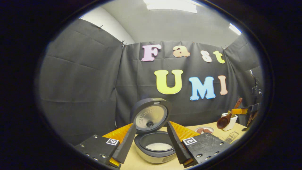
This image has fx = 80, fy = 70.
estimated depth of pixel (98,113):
69.1 cm
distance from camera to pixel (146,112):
37.1 cm
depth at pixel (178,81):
88.5 cm
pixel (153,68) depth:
100.8 cm
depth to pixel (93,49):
64.3 cm
